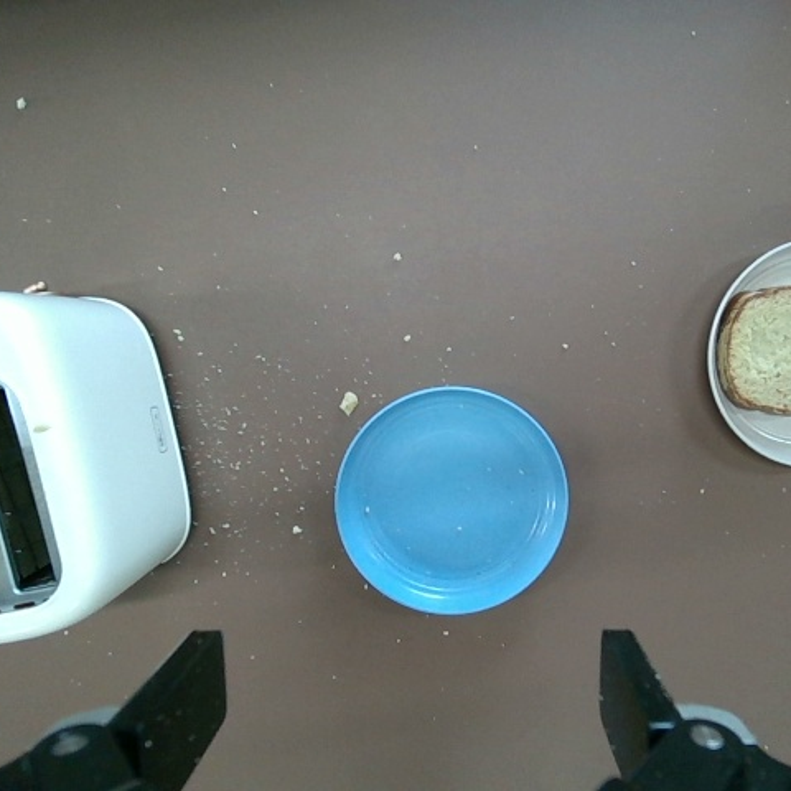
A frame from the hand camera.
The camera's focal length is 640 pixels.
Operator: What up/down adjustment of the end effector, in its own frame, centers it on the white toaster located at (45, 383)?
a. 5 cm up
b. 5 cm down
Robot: a. 5 cm up
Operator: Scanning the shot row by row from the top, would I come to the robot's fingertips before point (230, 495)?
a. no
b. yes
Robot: a. no
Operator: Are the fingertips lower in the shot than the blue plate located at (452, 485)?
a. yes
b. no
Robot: a. yes
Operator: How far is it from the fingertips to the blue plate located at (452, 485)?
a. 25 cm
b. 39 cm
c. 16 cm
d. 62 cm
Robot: b. 39 cm
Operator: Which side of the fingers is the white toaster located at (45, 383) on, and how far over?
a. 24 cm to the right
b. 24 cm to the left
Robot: b. 24 cm to the left
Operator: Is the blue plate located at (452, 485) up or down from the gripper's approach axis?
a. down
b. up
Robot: a. down
